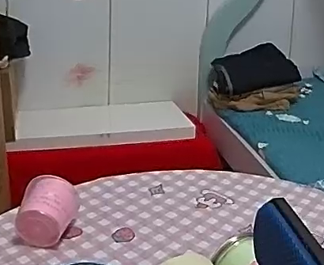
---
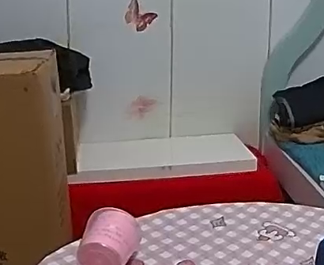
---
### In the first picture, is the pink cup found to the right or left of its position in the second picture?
left

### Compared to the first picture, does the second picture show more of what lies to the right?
no

